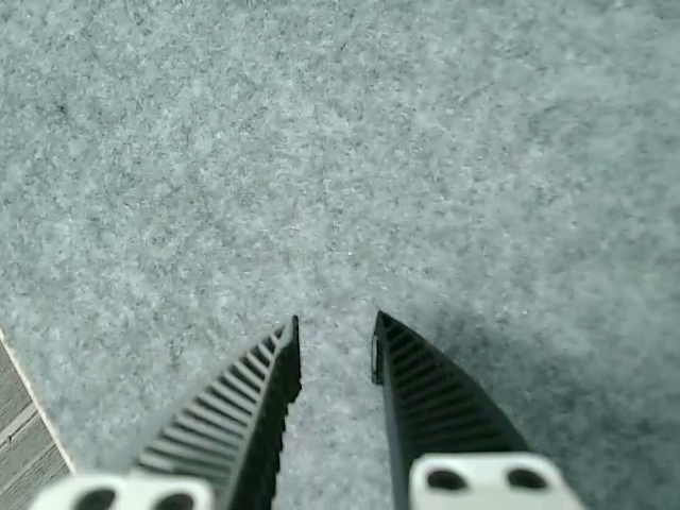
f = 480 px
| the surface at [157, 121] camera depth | 19 cm |
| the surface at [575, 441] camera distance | 13 cm |
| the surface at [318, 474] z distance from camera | 15 cm |
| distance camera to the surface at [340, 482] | 14 cm |
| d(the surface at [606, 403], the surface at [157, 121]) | 18 cm |
